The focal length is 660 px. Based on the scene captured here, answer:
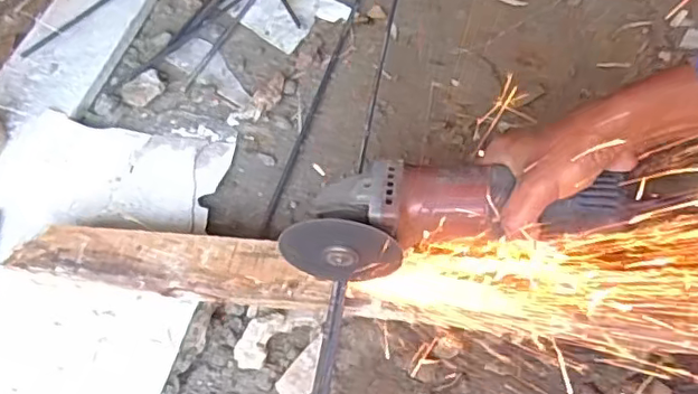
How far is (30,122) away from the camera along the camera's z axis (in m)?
0.83

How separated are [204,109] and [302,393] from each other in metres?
0.41

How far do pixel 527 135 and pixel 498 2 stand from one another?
0.47m

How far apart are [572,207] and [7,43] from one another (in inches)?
33.18

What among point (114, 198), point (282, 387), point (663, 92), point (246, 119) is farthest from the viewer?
point (246, 119)

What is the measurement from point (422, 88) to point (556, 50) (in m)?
0.19

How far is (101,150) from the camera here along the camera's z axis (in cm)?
80.7

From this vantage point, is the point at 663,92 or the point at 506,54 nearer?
the point at 663,92

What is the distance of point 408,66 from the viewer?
34.42 inches

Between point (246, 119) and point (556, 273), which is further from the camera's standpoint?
point (246, 119)

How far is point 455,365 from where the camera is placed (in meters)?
0.61

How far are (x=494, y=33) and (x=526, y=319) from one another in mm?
469

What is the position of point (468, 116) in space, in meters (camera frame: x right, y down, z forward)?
(0.146, -0.098, 0.808)

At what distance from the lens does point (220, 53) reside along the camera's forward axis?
91.0 cm

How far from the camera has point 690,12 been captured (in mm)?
857

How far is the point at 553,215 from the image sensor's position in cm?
50.7

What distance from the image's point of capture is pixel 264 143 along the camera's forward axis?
2.663 feet

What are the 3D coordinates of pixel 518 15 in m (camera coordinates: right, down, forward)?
(0.232, -0.249, 0.903)

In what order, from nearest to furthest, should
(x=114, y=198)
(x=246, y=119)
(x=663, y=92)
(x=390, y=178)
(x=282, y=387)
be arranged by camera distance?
(x=663, y=92) → (x=390, y=178) → (x=282, y=387) → (x=114, y=198) → (x=246, y=119)

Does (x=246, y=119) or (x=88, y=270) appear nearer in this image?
(x=88, y=270)

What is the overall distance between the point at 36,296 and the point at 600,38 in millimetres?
745

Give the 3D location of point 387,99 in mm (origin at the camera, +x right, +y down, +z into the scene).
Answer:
(49, -124, 835)

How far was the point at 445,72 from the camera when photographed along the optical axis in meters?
0.86
